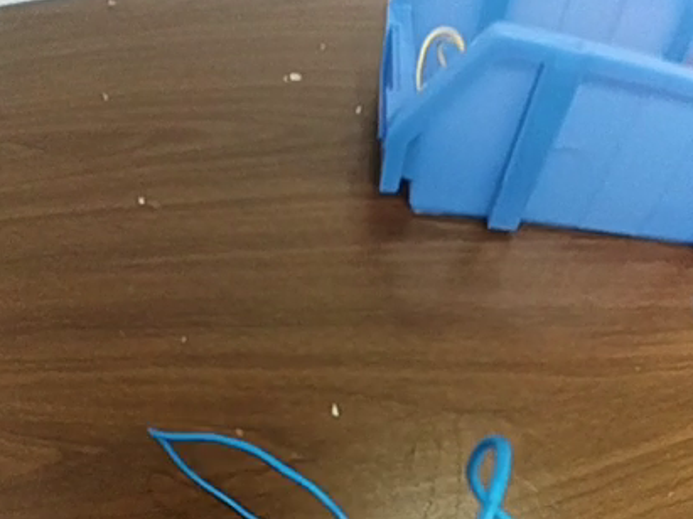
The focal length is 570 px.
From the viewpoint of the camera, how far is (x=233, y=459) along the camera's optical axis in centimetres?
20.3

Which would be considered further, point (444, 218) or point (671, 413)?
point (444, 218)

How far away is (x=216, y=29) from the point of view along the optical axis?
409 millimetres

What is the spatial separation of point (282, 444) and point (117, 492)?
6.7 cm

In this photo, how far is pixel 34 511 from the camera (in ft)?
0.590

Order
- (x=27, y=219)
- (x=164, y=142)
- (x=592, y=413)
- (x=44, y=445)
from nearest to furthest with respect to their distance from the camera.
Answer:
(x=44, y=445)
(x=592, y=413)
(x=27, y=219)
(x=164, y=142)

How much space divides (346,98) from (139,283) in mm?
182

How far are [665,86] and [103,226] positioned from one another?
0.272 m

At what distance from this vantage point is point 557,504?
19.6 cm

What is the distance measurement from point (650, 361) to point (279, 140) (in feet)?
0.764

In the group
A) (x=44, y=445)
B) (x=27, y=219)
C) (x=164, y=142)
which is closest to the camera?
(x=44, y=445)

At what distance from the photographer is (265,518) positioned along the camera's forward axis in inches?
7.42

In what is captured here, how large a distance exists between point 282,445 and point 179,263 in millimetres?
103

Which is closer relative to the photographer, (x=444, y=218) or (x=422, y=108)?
(x=422, y=108)

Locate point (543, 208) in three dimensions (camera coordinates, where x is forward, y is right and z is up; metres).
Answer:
(0.283, 0.102, 0.028)

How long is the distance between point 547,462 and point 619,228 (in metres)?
0.148

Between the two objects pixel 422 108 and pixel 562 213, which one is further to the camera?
pixel 562 213

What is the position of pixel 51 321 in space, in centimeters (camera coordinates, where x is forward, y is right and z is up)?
(23.5, -13.5, -2.6)

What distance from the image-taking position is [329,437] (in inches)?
8.30

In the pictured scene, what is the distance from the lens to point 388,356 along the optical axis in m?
0.236

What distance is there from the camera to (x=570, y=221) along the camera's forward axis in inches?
11.41

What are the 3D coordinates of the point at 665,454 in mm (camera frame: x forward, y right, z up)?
(210, 138, -85)

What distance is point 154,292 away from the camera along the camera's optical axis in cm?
24.9
